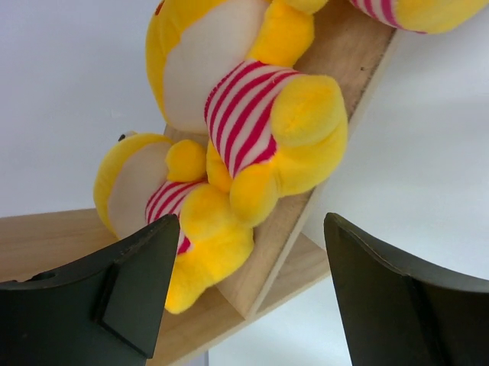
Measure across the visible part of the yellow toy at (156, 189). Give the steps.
True span ≈ 15.1 cm
Edge pixels: (119, 139), (222, 279)
Span in the image = √((222 - 119)² + (279 - 139)²) = 174 px
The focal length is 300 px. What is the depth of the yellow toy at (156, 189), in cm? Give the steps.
Depth = focal length · true span / span in the image = 300 · 15.1 / 174 = 26.0 cm
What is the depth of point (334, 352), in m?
0.448
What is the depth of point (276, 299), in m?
0.299
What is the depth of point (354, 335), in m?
0.106
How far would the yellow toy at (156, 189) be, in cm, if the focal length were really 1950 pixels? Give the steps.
Depth = focal length · true span / span in the image = 1950 · 15.1 / 174 = 169.2 cm
